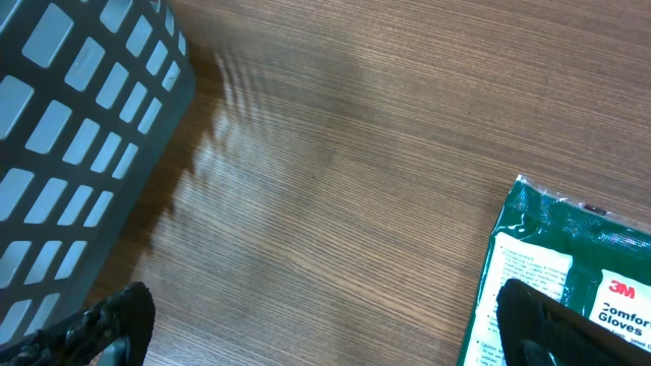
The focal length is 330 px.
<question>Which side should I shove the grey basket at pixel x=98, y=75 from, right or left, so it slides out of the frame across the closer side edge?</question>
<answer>right</answer>
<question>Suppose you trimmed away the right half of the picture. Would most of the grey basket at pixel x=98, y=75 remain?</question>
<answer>yes</answer>
